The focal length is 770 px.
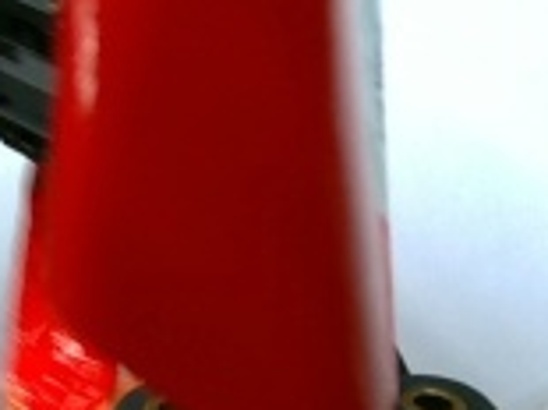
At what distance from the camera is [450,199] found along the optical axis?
324 mm

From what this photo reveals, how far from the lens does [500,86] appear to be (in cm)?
37.3

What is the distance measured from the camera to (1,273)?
0.362 metres

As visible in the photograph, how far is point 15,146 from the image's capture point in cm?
17.9

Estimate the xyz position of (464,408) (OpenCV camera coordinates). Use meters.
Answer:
(0.018, 0.020, 0.077)

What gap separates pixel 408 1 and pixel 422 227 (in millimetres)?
184

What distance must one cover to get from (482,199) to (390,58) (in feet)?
0.399

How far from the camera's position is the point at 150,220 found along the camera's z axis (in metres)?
0.066

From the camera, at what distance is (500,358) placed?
0.263m

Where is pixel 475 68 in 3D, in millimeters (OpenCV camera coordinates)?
(96, -66, 387)

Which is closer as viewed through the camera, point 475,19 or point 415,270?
point 415,270

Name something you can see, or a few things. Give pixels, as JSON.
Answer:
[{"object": "red film", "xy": [220, 157]}]

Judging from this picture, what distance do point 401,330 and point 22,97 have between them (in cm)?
16.7

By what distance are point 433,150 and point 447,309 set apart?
9.1 centimetres

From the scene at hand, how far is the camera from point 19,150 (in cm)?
18.0

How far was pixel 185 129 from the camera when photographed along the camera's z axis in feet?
0.213
